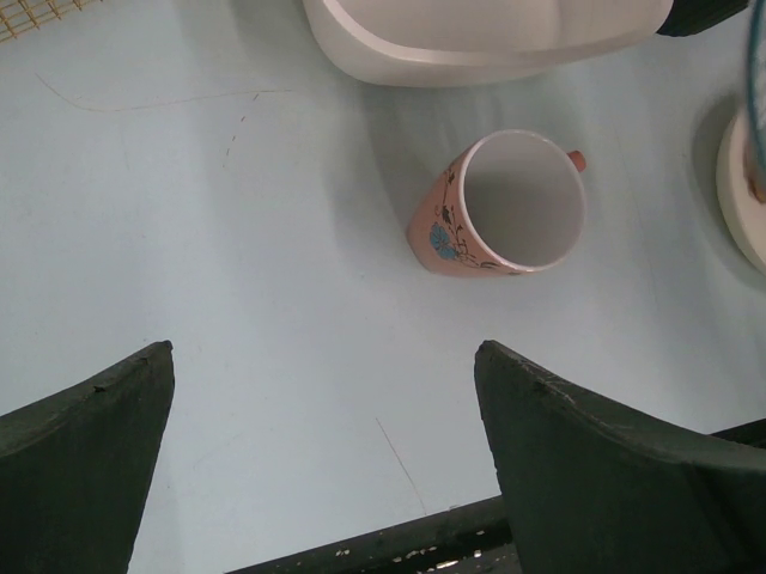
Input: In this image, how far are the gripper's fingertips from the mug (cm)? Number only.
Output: 24.8
